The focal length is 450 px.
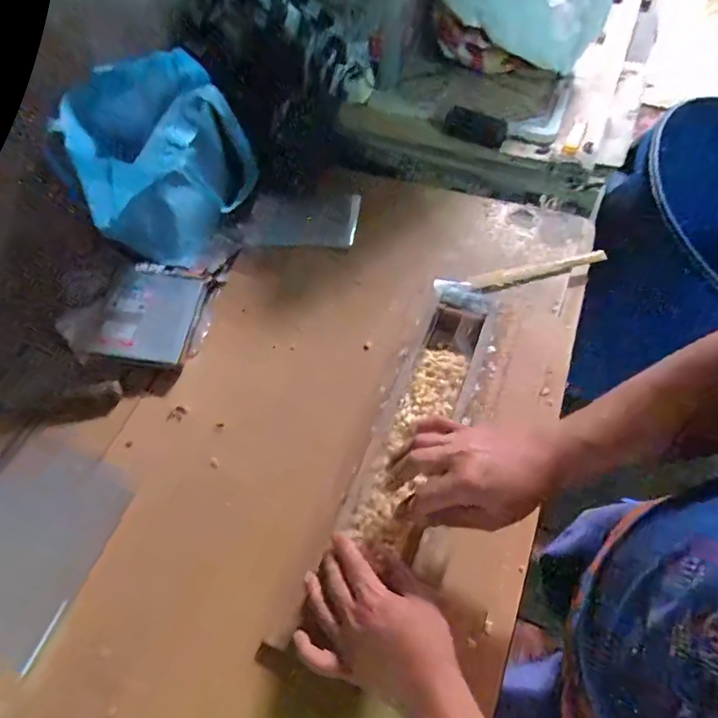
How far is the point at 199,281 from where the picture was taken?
0.69m

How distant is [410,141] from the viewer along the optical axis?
80.3cm

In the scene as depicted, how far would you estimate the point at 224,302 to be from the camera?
2.317ft

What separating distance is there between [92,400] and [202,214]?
0.32 m

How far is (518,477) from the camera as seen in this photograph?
396 mm

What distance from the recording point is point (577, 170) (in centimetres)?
75.4

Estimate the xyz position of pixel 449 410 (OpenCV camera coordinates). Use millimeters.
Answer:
(106, 60, 525)

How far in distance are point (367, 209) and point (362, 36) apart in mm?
359

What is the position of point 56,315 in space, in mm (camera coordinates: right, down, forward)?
(-440, -63, 653)

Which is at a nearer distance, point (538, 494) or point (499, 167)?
point (538, 494)

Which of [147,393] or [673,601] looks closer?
[673,601]

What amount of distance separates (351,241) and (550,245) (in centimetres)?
31.0

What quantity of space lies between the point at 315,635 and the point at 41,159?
65.2 cm

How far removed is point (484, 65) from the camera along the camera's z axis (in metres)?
0.85

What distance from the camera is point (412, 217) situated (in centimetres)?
73.7

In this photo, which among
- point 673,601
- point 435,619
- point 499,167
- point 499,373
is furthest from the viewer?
point 499,167

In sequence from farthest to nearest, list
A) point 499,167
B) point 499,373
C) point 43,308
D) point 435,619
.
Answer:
point 499,167 → point 43,308 → point 499,373 → point 435,619

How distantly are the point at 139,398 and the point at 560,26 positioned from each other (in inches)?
41.68

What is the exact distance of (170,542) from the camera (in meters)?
0.60

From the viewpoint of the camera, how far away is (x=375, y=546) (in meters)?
0.47

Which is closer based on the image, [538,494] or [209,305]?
[538,494]

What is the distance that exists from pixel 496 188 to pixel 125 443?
0.74m

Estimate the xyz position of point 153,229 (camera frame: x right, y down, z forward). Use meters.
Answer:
(-0.309, -0.194, 0.674)
